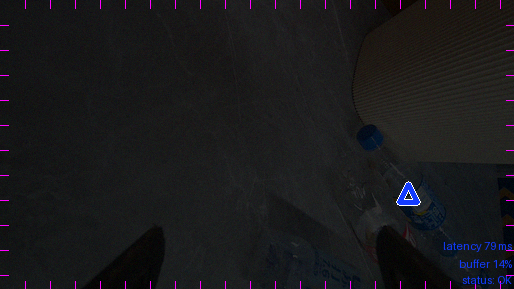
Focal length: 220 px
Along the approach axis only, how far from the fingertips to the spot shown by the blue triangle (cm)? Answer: roughly 16.3 centimeters
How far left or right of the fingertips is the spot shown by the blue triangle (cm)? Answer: right by 19.1 centimeters
